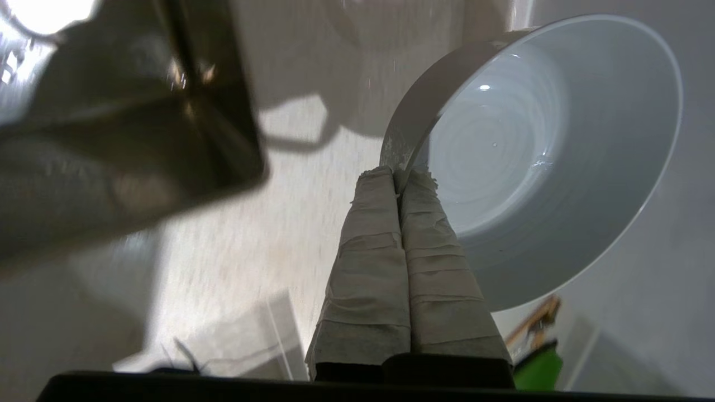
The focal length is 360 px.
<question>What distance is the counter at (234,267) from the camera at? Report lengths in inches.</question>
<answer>roughly 10.5in</answer>
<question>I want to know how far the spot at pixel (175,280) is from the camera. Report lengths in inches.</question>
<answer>roughly 9.7in</answer>
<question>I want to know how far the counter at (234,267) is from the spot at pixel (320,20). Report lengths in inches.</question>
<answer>roughly 7.2in</answer>
